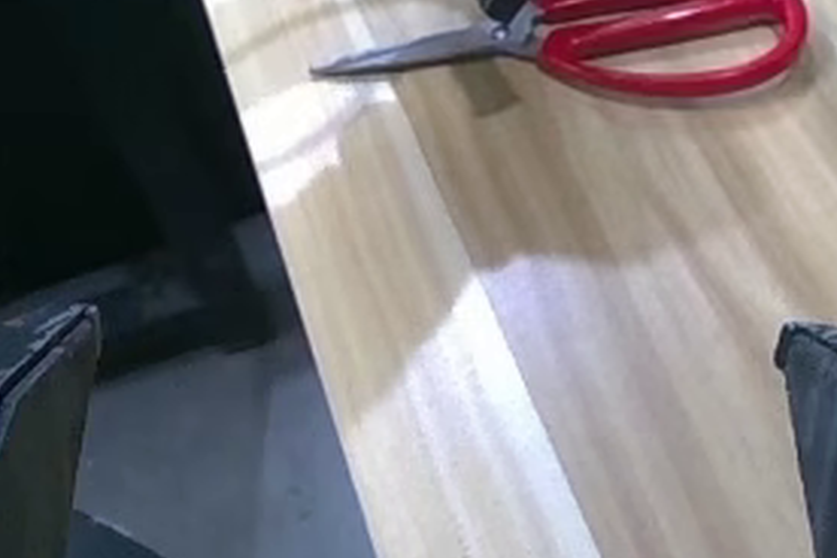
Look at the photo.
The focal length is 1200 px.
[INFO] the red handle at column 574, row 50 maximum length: 7.8 cm
